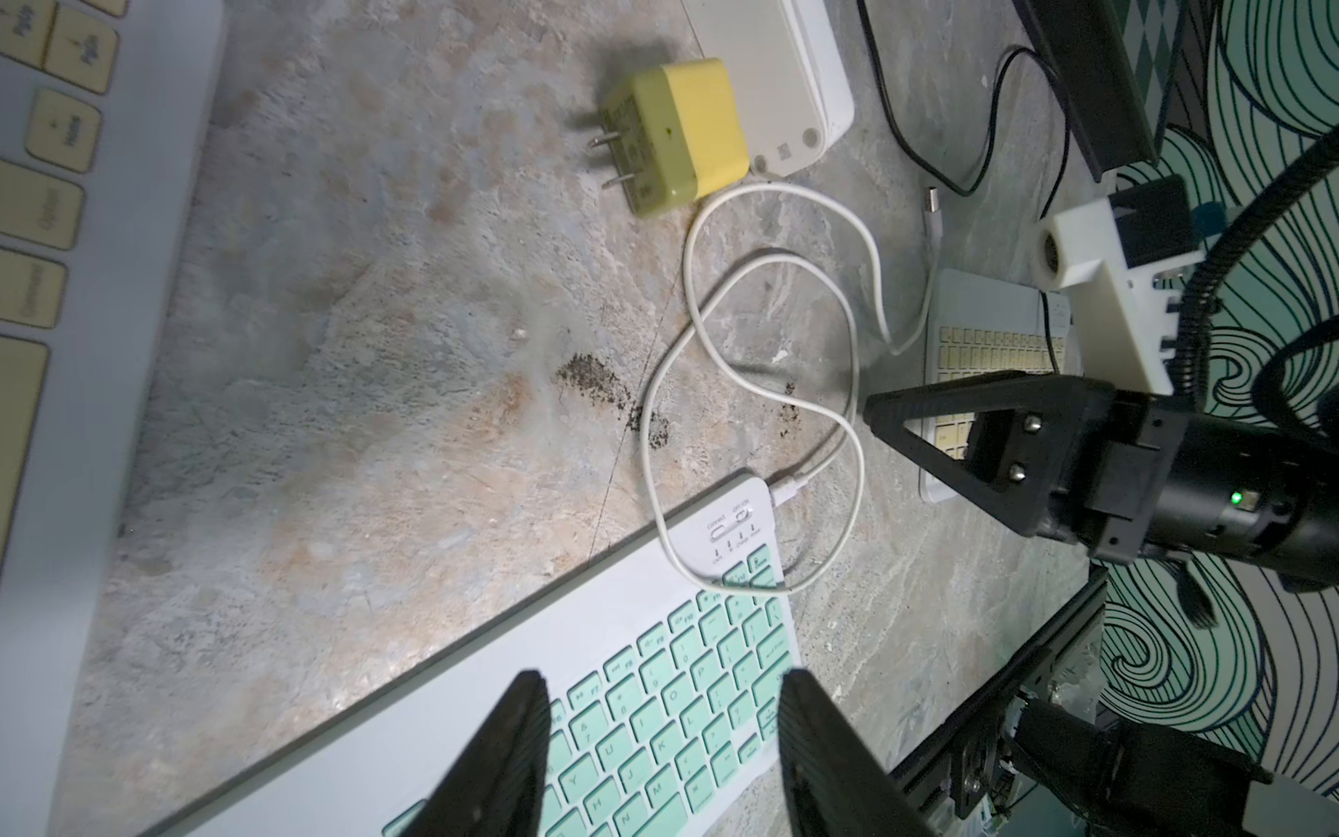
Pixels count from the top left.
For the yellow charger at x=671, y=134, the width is 0.050 m.
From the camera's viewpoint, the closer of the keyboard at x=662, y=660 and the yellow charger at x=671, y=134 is the yellow charger.
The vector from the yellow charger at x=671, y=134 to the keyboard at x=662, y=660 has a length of 0.199 m.
